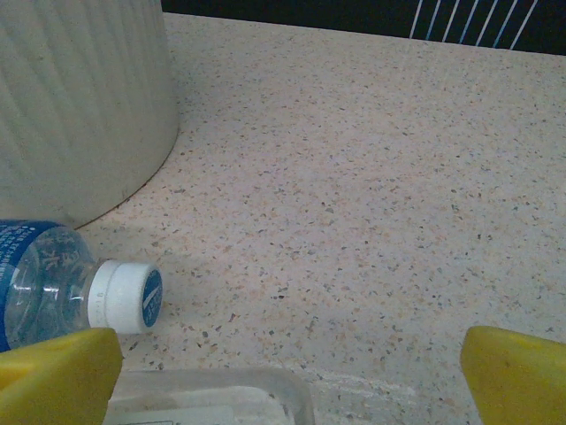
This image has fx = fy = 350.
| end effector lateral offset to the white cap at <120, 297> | 0.07 m left |
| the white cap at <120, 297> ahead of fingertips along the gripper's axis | 0.04 m |
